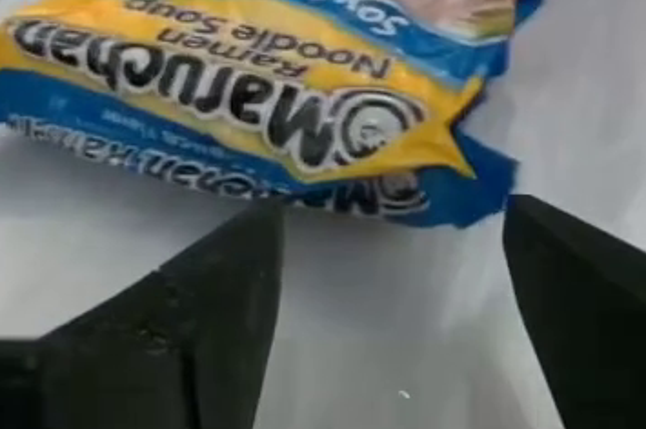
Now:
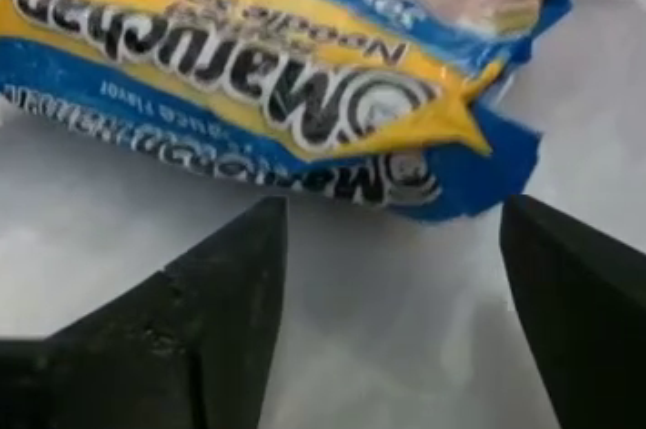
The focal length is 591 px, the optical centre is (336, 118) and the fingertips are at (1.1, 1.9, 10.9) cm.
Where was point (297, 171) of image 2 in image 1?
[298, 191]
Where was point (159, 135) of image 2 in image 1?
[164, 159]
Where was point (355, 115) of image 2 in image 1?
[348, 136]
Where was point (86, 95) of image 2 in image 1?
[89, 121]
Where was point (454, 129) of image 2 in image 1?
[441, 156]
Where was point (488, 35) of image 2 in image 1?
[468, 39]
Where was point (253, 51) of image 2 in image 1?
[249, 79]
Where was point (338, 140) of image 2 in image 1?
[334, 162]
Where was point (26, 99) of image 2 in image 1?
[31, 127]
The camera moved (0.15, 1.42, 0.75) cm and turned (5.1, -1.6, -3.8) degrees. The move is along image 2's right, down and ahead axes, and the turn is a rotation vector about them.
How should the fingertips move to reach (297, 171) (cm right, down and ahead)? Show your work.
In image 1: (298, 191)
Lens distortion: small
With the camera's turn undone = (298, 191) rotated by (-5.1, 1.6, 3.8) degrees = (308, 243)
Disparity in y = 243 - 171 = 72 px
Pixels from centre = 243 - 118 = 125 px
Depth = (focal length × move down - pixels from centre × move ahead) / disparity = (591 × 1.42 - 125 × 0.75) / 72 = (839.22 - 93.75) / 72 = 745.47 / 72 = 10.4 cm
Right of the camera = (x - centre x) × depth / focal length = (297 - 336) × 10.4 / 591 = -0.7 cm
Down from the camera = (y - centre y) × depth / focal length = (171 - 118) × 10.4 / 591 = 0.9 cm
From the fingertips = (right, down, depth) - fingertips = (-0.7, 0.9, 10.4) - (1.1, 1.9, 10.9) = (-1.8, -1.0, -0.5) cm
Between the fingers? maybe
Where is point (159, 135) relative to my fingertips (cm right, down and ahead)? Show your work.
In image 1: (164, 159)
Lens distortion: small
With the camera's turn undone = (164, 159) rotated by (-5.1, 1.6, 3.8) degrees = (176, 201)
Disparity in y = 201 - 135 = 66 px
Pixels from centre = 201 - 118 = 83 px
Depth = (focal length × move down - pixels from centre × move ahead) / disparity = (591 × 1.42 - 83 × 0.75) / 66 = (839.22 - 62.25) / 66 = 776.97 / 66 = 11.8 cm
Right of the camera = (x - centre x) × depth / focal length = (159 - 336) × 11.8 / 591 = -3.5 cm
Down from the camera = (y - centre y) × depth / focal length = (135 - 118) × 11.8 / 591 = 0.3 cm
From the fingertips = (right, down, depth) - fingertips = (-3.5, 0.3, 11.8) - (1.1, 1.9, 10.9) = (-4.6, -1.6, 0.9) cm
Between the fingers? maybe
